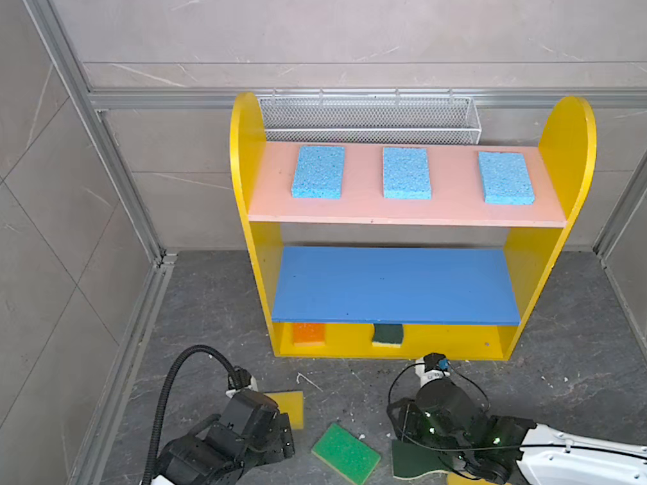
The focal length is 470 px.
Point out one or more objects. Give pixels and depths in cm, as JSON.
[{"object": "orange yellow sponge", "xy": [305, 333], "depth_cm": 104.3}, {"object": "right dark green wavy sponge", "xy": [384, 332], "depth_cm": 102.9}, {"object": "yellow shelf with coloured boards", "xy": [450, 246], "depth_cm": 126.5}]
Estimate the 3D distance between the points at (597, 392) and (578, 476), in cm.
50.7
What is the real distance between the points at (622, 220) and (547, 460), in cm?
82.5
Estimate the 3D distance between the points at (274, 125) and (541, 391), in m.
0.795
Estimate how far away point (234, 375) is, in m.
0.700
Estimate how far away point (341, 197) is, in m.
0.735
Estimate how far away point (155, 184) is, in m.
1.081
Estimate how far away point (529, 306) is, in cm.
87.0
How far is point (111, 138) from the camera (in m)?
1.000
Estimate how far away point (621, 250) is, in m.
1.213
